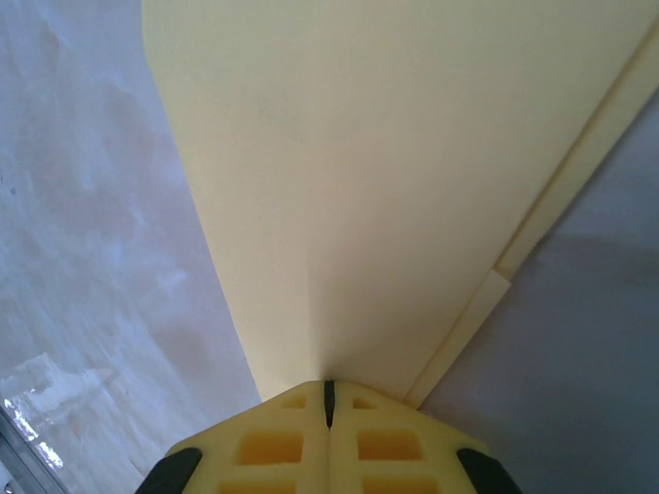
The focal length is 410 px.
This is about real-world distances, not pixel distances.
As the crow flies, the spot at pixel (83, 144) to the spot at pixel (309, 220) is 86 mm.
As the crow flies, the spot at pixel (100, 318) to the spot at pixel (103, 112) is 77 mm.
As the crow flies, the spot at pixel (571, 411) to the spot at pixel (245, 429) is 55 mm.
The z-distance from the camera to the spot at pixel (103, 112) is 114 mm.
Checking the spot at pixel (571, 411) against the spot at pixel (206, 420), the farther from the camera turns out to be the spot at pixel (206, 420).
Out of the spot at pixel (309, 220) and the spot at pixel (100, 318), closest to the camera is the spot at pixel (309, 220).
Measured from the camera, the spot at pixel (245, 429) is 71 mm away.
